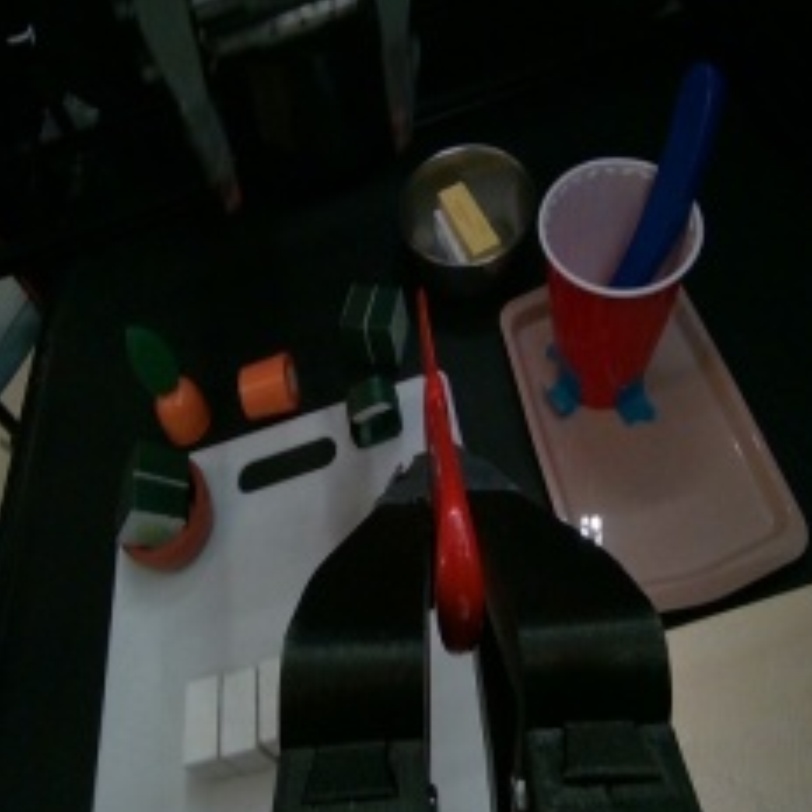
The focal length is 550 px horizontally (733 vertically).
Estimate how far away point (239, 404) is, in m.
0.496
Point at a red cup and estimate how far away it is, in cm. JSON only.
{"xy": [603, 337], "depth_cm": 36.8}
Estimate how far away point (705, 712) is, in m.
0.221
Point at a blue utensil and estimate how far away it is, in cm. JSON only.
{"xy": [694, 124], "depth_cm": 33.8}
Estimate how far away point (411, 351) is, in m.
0.494
